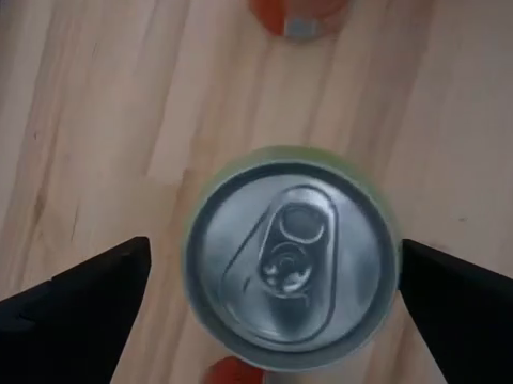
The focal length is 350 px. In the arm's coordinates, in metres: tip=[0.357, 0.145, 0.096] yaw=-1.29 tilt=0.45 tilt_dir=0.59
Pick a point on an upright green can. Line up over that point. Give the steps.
Upright green can: at (290, 261)
Where the gripper would land: (276, 255)
Error right in the image ≈ 0.005 m
Error up in the image ≈ 0.001 m
Image right, in the arm's axes = (cos(yaw), sin(yaw)) = (cos(-1.29), sin(-1.29)) = (0.277, -0.961)
Image up, in the arm's axes = (-sin(yaw), cos(yaw)) = (0.961, 0.277)
Move = error right * image right + error up * image up = 0.005 * (0.277, -0.961) + 0.001 * (0.961, 0.277) = (0.002, -0.005) m
Goal = tip + move = (0.357, 0.145) + (0.002, -0.005) = (0.359, 0.140) m
Distance to move = sqrt(0.002^2 + (-0.005)^2) = 0.005 m
Already lined up (within 0.02 m)? 0.005 < 0.02, so yes
